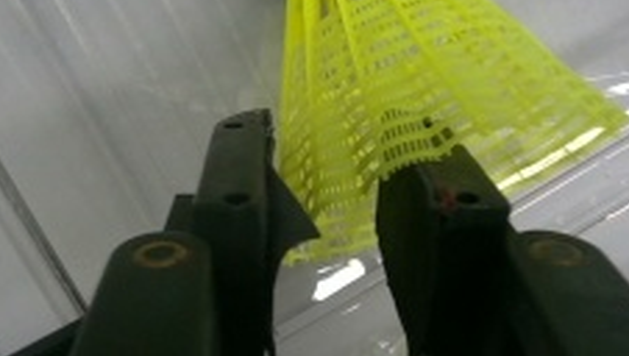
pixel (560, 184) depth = 16.0 centimeters.
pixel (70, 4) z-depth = 13.3 centimeters.
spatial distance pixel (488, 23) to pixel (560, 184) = 7.8 centimeters.
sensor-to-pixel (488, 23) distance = 9.7 centimeters.
